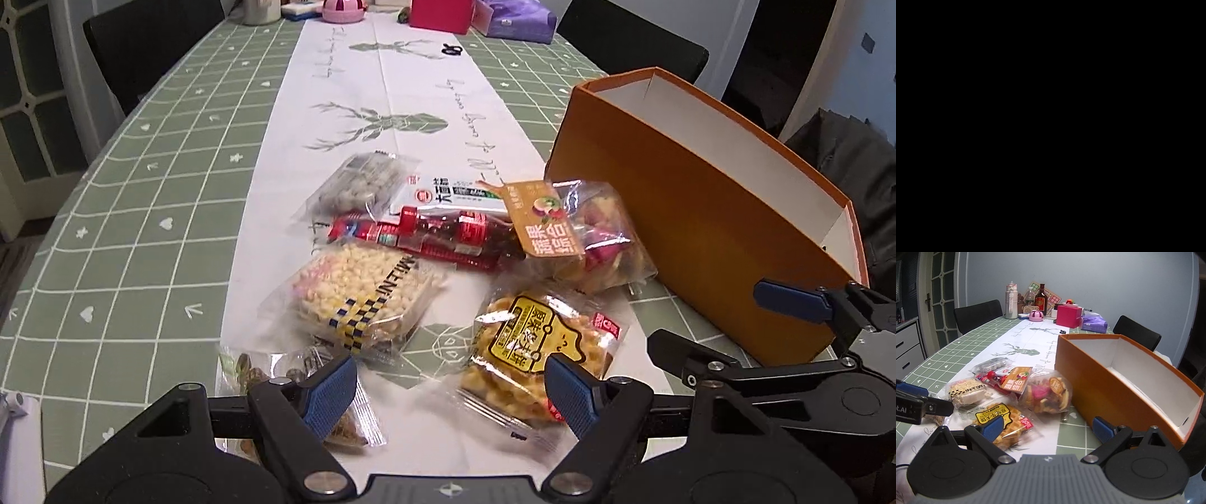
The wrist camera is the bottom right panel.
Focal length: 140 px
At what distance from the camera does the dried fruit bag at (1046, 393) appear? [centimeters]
22.9 centimeters

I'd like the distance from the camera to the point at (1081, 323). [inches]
30.0 inches

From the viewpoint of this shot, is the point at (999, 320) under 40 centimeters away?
no

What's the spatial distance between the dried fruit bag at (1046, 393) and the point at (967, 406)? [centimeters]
16.3 centimeters

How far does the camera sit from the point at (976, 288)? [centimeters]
94.2 centimeters

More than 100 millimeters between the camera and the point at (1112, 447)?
no

